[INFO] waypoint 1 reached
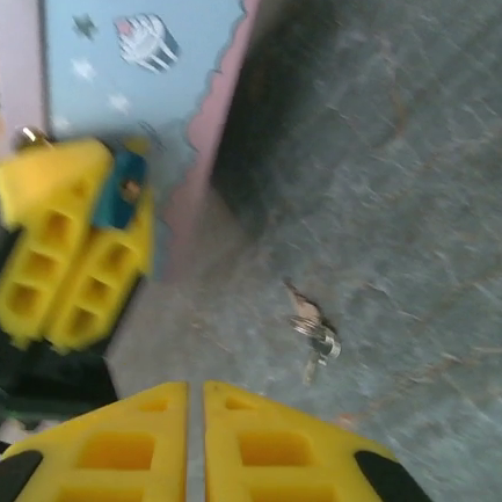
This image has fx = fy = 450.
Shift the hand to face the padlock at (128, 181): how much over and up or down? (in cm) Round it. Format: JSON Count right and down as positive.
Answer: {"right_cm": -2, "down_cm": -2}
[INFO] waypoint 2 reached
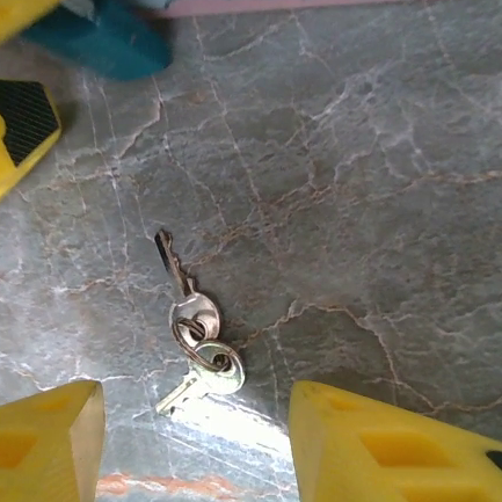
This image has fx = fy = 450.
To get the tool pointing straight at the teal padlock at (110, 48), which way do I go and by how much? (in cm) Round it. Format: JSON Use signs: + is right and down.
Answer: {"right_cm": -2, "down_cm": -7}
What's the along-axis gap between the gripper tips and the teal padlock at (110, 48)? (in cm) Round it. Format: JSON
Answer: {"estimate_cm": 4}
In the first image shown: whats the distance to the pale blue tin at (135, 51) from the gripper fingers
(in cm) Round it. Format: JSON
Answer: {"estimate_cm": 10}
